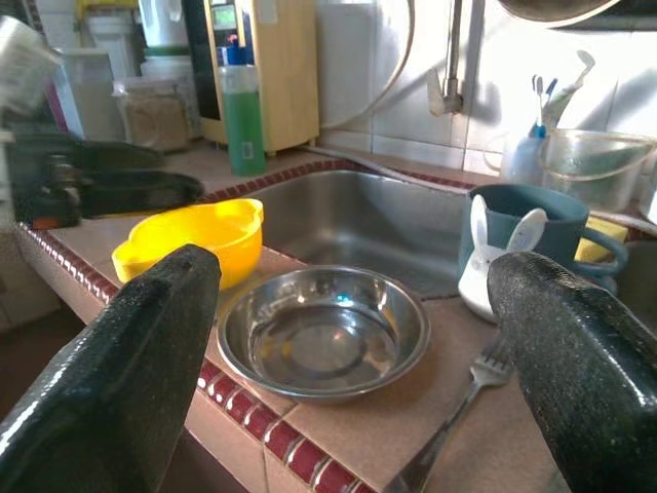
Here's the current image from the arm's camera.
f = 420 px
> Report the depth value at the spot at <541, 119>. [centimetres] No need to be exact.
Roughly 55 centimetres
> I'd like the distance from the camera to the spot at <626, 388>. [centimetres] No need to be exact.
Roughly 6 centimetres
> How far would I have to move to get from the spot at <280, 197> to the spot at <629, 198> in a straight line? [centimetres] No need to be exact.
Roughly 50 centimetres
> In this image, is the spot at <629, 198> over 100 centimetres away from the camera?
No
